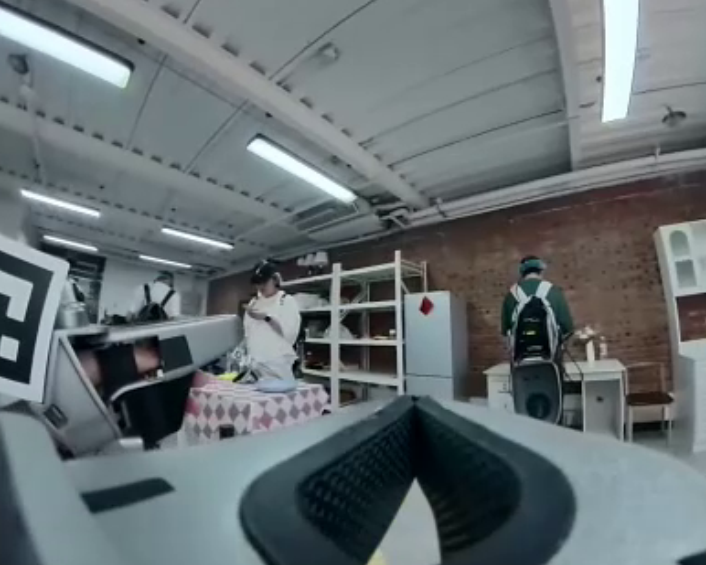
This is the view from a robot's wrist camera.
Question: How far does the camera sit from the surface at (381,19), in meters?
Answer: about 1.269 meters

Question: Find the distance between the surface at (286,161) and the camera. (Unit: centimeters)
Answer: about 229.4 centimeters

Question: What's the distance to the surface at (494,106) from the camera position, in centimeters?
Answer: about 183.3 centimeters

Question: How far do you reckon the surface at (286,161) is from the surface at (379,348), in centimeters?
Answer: about 264.5 centimeters

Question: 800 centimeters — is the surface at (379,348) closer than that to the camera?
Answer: yes

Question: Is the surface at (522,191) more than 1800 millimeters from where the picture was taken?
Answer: yes

